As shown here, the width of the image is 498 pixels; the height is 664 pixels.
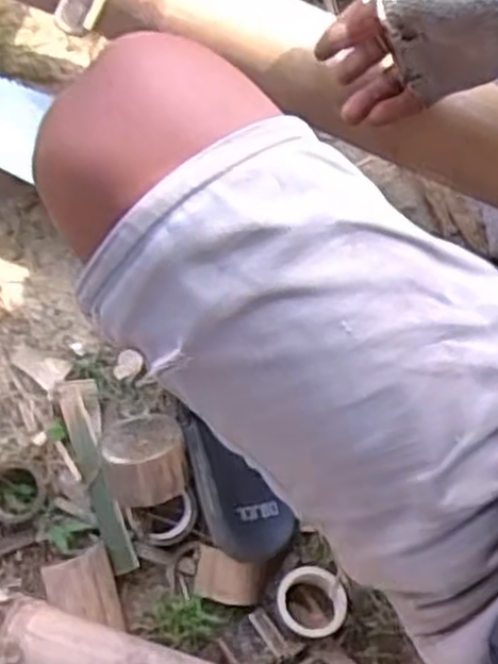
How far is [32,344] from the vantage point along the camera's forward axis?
809mm

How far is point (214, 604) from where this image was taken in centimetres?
74.3

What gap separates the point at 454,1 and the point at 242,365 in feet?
0.924

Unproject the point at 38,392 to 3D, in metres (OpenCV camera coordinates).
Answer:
(-0.198, 0.057, 0.795)

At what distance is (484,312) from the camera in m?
0.447

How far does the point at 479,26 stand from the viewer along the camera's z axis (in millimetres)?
518

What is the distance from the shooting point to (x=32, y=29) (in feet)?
2.799

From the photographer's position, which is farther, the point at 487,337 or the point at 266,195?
the point at 487,337

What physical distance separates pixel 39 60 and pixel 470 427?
2.027 ft

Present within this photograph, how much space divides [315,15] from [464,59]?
0.549 feet

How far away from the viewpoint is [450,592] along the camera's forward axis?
0.439m

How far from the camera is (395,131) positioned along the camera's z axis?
2.036 feet

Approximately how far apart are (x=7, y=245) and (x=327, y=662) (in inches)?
19.40

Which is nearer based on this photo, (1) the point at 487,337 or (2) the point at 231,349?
(2) the point at 231,349

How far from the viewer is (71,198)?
0.360 meters

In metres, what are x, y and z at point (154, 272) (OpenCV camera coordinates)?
(-0.040, -0.025, 0.358)

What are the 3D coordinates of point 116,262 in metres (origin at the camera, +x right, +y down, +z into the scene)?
(-0.057, -0.030, 0.362)

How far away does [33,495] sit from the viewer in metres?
0.776

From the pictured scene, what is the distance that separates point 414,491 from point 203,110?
20.6 cm

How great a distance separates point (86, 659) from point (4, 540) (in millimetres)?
174
